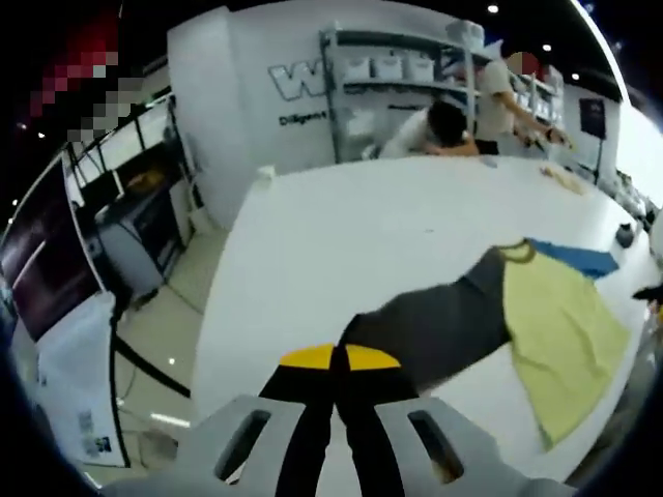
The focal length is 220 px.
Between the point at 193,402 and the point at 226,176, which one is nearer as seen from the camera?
the point at 193,402

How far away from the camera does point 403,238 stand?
463 mm

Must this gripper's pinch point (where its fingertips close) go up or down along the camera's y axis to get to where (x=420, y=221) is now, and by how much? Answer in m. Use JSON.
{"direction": "up", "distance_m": 0.120}

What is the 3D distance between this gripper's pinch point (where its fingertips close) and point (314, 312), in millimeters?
221

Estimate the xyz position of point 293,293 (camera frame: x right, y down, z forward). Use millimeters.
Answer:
(-75, 76, 372)

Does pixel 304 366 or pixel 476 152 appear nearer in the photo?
pixel 304 366

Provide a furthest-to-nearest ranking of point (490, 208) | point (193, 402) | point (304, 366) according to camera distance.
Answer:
1. point (490, 208)
2. point (193, 402)
3. point (304, 366)

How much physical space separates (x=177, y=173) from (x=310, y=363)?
2500 mm

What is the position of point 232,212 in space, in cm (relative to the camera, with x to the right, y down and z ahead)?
(-124.9, -44.1, 241.1)

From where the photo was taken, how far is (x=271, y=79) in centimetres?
184.8

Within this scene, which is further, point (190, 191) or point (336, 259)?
point (190, 191)

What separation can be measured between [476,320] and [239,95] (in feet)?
8.396

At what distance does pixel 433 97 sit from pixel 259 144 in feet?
7.759

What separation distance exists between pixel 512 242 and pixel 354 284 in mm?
395

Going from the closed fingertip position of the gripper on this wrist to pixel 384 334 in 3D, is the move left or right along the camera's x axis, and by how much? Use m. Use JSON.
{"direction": "right", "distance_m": 0.069}

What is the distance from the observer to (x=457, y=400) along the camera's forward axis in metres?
0.193

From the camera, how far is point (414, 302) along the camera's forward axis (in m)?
0.323

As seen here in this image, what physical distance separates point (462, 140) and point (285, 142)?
1985mm

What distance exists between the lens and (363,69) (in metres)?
1.554

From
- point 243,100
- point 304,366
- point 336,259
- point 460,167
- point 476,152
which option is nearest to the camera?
point 304,366

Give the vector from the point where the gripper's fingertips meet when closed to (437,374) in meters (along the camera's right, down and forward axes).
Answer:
(0.131, 0.108, 0.103)

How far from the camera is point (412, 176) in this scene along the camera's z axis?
0.759 meters

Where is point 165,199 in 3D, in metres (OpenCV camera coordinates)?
(-1.611, -0.472, 1.568)

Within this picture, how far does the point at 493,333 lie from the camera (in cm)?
24.9

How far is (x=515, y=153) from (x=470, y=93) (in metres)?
1.023

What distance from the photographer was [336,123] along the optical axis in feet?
7.588

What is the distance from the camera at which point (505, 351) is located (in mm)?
224
